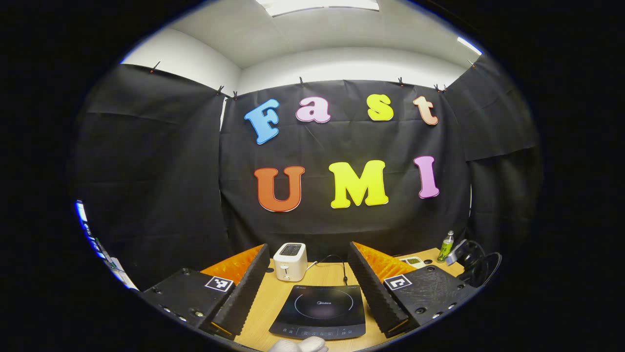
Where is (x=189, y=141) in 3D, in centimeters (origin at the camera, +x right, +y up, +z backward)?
(-72.0, 25.1, -69.2)

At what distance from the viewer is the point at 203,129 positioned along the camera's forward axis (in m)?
0.783

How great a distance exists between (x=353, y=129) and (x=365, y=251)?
871mm

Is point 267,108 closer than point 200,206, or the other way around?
point 200,206

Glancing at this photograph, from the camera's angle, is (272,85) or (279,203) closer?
(279,203)

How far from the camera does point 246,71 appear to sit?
1.436 m

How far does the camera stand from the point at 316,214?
835mm

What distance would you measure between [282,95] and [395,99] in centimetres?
78.9

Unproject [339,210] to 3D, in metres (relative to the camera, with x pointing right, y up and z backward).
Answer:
(0.151, -0.201, -0.825)

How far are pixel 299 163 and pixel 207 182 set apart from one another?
580 mm

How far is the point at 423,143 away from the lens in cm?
79.4

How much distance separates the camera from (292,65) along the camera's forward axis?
1289 mm

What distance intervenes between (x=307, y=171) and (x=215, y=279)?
0.816 meters

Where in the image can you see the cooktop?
(319,307)

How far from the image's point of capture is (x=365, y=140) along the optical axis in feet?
2.800

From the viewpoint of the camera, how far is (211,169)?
2.746 feet

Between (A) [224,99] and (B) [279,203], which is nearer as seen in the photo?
(B) [279,203]

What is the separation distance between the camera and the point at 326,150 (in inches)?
34.36
